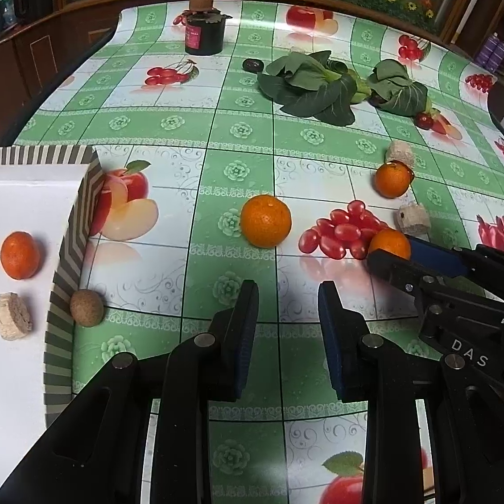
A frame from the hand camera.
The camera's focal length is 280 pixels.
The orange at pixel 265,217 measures 3.3 cm across.
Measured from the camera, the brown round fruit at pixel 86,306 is 12.2 cm away.
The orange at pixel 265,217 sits 16.7 cm from the camera.
